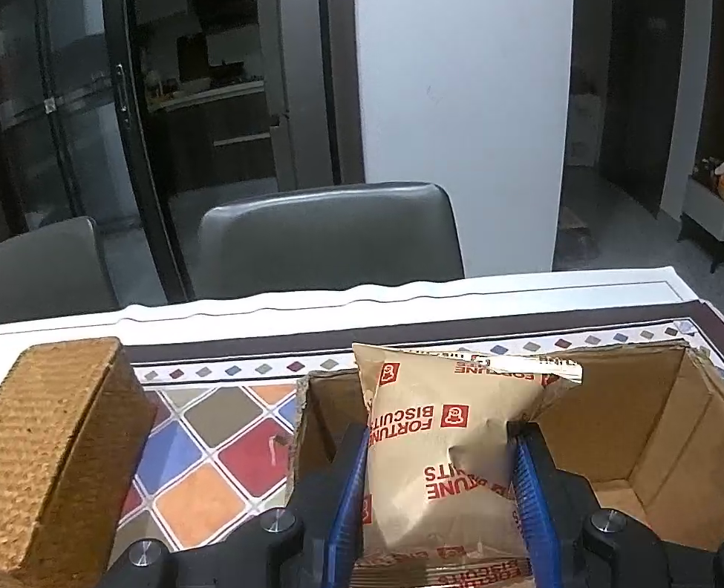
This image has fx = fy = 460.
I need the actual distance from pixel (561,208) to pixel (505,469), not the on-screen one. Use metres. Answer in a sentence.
A string stretched from pixel (561,208) to pixel (505,469) would measure 2.12 m.
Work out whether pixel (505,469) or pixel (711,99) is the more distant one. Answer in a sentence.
When pixel (505,469) and pixel (711,99) are compared by camera distance, the farther is pixel (711,99).
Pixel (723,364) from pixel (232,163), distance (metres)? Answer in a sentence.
As the crow flies, pixel (723,364) to pixel (232,163) is 3.29 m.
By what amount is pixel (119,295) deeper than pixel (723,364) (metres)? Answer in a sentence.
Pixel (119,295) sits deeper in the scene than pixel (723,364), by 1.28 m.
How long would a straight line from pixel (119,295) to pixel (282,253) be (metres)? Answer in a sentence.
Pixel (119,295) and pixel (282,253) sit about 1.36 m from each other.
